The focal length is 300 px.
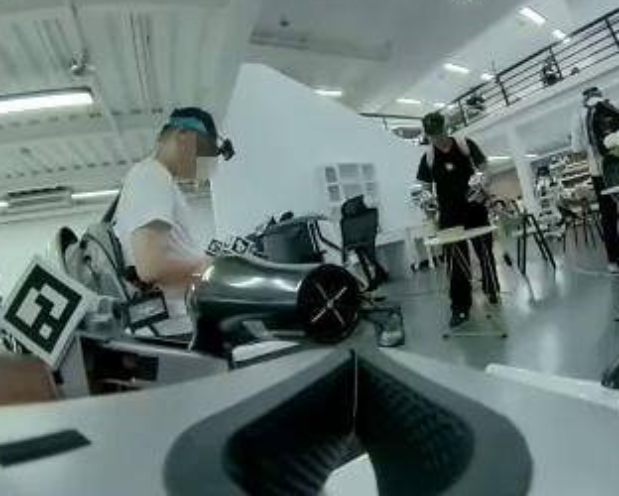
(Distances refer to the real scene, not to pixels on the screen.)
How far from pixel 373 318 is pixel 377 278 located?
32.0 cm

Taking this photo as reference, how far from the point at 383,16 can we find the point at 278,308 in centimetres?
746.5

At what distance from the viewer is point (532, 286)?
2.220 meters

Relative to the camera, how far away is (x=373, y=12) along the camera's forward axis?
5.191 m

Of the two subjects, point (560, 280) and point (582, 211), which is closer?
point (560, 280)

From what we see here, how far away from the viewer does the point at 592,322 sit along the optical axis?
127.0cm

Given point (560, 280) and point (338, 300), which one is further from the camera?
point (560, 280)

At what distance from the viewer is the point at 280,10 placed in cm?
497.6

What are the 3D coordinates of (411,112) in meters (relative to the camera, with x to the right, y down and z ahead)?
(3.063, -4.124, 8.075)

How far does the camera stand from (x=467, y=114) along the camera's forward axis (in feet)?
20.491

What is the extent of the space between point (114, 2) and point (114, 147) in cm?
287.8

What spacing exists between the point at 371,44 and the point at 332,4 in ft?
6.080

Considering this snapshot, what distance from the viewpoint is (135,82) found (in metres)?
2.431

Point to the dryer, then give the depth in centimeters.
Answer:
(278, 292), 20.3 centimeters

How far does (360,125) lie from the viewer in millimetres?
4435

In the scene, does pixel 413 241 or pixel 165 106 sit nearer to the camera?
pixel 165 106

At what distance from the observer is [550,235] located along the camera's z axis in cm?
389.1

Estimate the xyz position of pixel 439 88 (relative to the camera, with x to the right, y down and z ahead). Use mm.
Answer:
(3910, -4856, 7684)
